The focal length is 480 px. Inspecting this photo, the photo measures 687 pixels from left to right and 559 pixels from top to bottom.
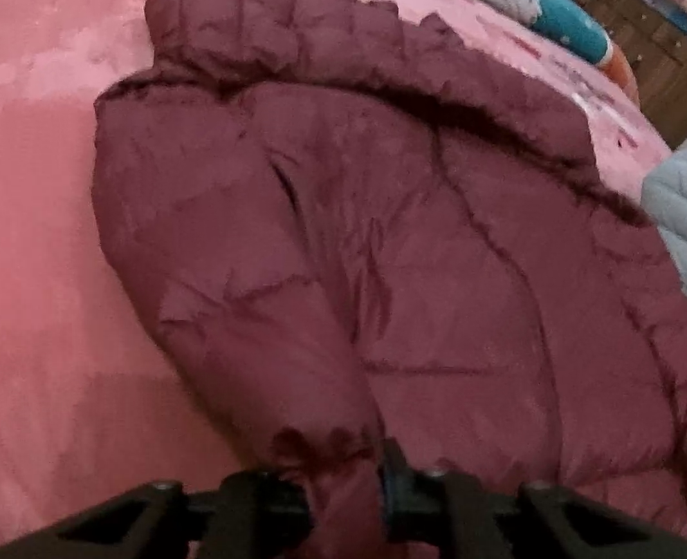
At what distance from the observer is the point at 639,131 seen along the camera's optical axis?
0.818m

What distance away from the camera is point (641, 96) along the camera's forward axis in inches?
62.93

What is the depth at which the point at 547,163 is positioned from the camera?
0.391 m

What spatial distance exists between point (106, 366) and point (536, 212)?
30.6 cm

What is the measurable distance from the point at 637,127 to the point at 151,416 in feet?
3.372

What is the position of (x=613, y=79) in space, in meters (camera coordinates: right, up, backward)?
(0.736, 0.581, -1.105)

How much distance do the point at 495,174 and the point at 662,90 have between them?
1.755 m

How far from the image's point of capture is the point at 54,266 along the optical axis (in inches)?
7.40

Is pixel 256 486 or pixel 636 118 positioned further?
pixel 636 118

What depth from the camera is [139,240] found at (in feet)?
0.586

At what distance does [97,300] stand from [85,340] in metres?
0.020

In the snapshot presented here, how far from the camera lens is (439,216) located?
286 mm

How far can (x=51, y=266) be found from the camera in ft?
0.616

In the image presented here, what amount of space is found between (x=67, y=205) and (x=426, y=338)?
7.41 inches

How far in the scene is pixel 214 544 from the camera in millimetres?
67

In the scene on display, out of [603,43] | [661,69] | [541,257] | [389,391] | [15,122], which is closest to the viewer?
[389,391]

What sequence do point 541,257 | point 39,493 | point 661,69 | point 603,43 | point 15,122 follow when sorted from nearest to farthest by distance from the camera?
point 39,493 < point 15,122 < point 541,257 < point 603,43 < point 661,69

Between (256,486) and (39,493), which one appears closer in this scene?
(256,486)

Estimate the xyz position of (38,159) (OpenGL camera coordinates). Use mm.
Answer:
(-168, 71, -222)

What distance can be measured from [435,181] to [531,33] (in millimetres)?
907

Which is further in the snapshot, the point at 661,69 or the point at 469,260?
the point at 661,69

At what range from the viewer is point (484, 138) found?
37.5 cm

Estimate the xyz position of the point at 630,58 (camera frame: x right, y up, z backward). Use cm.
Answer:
(120.8, 99.5, -164.9)
